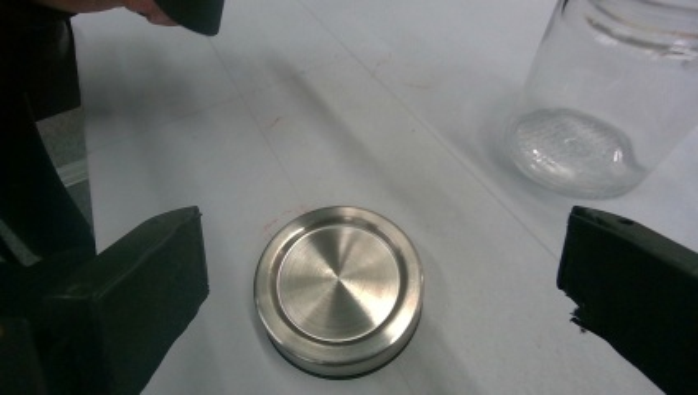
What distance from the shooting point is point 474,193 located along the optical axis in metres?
0.20

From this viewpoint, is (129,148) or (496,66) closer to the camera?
(129,148)

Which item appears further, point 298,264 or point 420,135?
point 420,135

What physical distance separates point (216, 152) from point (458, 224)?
0.495ft

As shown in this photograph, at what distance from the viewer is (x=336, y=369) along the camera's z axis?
135 millimetres

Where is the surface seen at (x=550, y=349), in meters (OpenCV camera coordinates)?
(0.083, 0.063, 0.146)

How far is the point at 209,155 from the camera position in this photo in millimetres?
223

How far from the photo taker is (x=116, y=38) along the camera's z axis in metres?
0.31

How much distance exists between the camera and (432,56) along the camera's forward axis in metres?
0.27

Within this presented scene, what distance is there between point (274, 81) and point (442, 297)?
0.19 m

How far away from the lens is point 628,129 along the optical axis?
163 mm

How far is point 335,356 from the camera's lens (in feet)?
0.43

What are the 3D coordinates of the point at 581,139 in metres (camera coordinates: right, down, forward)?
(0.114, -0.028, 0.174)

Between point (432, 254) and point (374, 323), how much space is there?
52 mm

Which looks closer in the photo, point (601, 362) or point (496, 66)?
point (601, 362)

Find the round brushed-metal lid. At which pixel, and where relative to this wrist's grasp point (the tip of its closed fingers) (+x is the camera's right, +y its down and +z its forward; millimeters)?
(339, 288), offset (-12, 31, 36)

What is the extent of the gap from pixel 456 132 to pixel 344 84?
0.09 meters

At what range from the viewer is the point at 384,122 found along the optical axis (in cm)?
23.2
